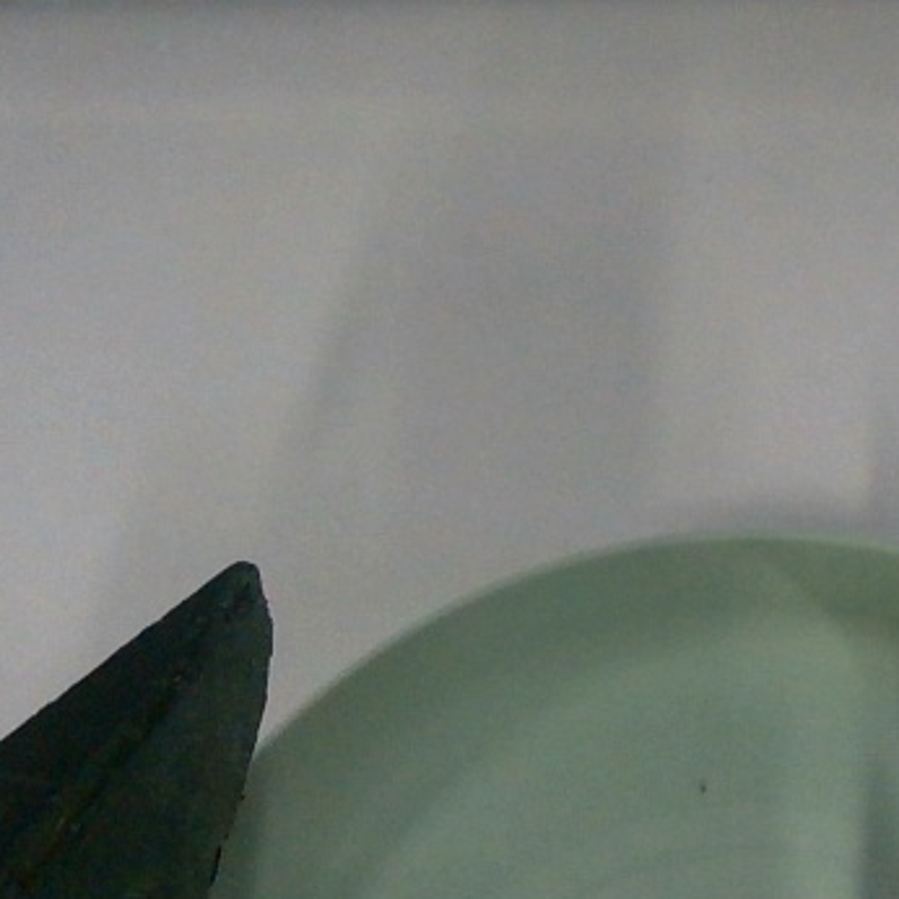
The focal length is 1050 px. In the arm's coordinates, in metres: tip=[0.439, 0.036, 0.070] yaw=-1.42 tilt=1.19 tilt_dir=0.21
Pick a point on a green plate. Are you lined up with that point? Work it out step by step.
Green plate: at (718, 759)
Spot straight below the gripper: (735, 812)
Gap right in the picture ≈ -0.002 m
Gap up in the picture ≈ 0.008 m
Picture right, in the arm's axes = (cos(yaw), sin(yaw)) = (cos(-1.42), sin(-1.42)) = (0.150, -0.989)
Picture up, in the arm's axes = (-sin(yaw), cos(yaw)) = (0.989, 0.150)
Move = gap right × picture right + gap up × picture up = -0.002 × (0.150, -0.989) + 0.008 × (0.989, 0.150) = (0.008, 0.003) m
Target = tip + move = (0.439, 0.036) + (0.008, 0.003) = (0.447, 0.039) m
Distance to move = √(0.008² + 0.003²) = 0.009 m
Lined up (within 0.02 m)? 0.009 < 0.02, so yes
